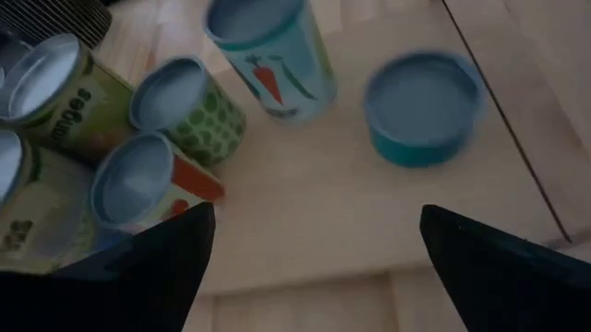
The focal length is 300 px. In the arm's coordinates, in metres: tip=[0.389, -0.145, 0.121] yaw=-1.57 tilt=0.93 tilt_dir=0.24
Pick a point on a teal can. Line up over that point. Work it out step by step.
Teal can: pixel (425, 105)
Spot straight below the gripper: (358, 269)
Gap right in the picture ≈ 0.054 m
Gap up in the picture ≈ 0.083 m
Picture right, in the arm's axes = (cos(yaw), sin(yaw)) = (cos(-1.57), sin(-1.57)) = (0.001, -1.000)
Picture up, in the arm's axes = (-sin(yaw), cos(yaw)) = (1.000, 0.001)
Move = gap right × picture right + gap up × picture up = 0.054 × (0.001, -1.000) + 0.083 × (1.000, 0.001) = (0.083, -0.054) m
New position = tip + move = (0.389, -0.145) + (0.083, -0.054) = (0.472, -0.199) m
Distance to move = √(0.083² + (-0.054)²) = 0.099 m
Lined up to begin with (within 0.02 m)? 0.099 ≥ 0.02, so no
